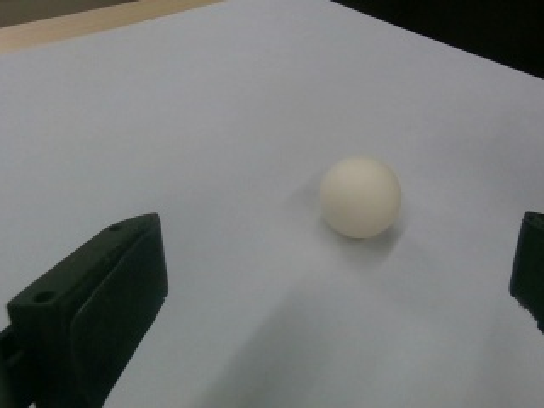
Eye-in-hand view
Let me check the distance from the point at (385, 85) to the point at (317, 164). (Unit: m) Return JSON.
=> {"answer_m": 0.125}
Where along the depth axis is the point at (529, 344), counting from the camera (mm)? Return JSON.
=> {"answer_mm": 153}
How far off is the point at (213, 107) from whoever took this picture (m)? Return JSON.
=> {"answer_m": 0.264}
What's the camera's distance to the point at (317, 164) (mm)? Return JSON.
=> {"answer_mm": 229}
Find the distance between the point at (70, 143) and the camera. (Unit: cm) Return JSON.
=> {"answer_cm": 22.8}
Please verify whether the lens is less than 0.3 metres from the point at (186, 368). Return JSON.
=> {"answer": true}
